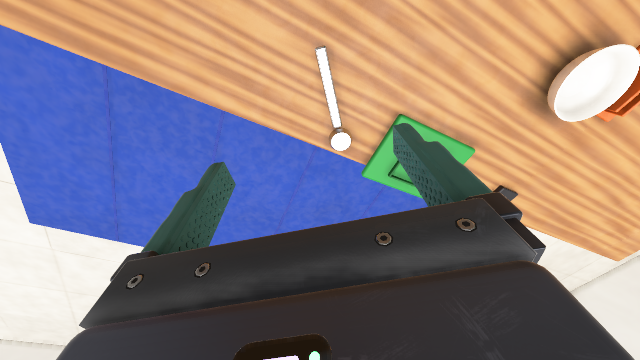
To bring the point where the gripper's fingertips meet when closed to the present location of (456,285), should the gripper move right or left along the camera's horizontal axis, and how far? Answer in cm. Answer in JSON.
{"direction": "right", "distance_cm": 3.5}

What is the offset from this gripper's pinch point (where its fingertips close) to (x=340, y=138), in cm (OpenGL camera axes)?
(4.4, 6.0, -26.0)

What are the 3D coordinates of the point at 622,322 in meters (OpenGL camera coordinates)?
(2.628, -1.238, -1.974)

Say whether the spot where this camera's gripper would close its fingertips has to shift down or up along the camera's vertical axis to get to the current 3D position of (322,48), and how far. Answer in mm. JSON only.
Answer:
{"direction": "up", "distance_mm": 178}

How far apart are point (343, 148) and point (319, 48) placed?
0.549 feet

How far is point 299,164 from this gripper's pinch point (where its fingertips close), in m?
1.159

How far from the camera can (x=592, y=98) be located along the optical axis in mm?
384

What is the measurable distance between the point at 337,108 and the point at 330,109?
12 mm

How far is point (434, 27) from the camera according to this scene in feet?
1.090

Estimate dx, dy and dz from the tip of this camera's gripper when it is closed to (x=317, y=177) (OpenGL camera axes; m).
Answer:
(-0.008, -0.001, -1.208)

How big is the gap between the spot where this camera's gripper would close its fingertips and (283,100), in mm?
265

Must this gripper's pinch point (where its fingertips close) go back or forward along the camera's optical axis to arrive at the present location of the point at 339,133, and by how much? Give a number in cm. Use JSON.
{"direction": "forward", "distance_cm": 25.4}

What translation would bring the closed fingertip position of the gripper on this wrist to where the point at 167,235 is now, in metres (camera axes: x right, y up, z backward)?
(-0.059, -0.040, 0.053)

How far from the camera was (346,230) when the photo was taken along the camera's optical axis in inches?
2.52

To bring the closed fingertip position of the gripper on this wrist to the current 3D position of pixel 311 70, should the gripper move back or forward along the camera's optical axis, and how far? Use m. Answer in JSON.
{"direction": "forward", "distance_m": 0.206}

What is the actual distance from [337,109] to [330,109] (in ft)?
0.039

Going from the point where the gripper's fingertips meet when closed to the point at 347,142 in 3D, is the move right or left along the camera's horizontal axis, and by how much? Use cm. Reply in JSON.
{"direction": "right", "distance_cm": 5.8}

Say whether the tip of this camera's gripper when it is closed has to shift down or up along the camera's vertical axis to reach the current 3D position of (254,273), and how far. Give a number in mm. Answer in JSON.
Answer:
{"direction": "down", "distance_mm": 40}

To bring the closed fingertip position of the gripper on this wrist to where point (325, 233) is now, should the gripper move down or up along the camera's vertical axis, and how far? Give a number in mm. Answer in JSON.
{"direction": "down", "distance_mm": 31}

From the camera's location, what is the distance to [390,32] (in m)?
0.333
